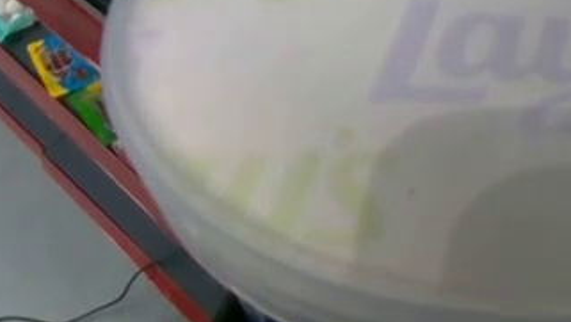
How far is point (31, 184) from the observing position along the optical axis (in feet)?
5.055

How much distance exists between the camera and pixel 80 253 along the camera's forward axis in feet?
4.668

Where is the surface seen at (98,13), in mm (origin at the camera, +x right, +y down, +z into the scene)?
(-130, -104, 454)

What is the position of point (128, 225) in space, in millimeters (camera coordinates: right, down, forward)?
(-322, 139, 1306)

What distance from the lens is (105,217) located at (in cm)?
137.2

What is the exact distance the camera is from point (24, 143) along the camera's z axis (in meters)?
1.603

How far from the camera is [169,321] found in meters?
1.286

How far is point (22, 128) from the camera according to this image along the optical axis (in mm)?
1578

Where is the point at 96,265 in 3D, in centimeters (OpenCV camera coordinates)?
(-41.6, 24.1, 140.0)

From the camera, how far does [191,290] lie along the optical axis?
1202 millimetres

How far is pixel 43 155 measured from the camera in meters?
1.538

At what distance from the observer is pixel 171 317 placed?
50.67 inches
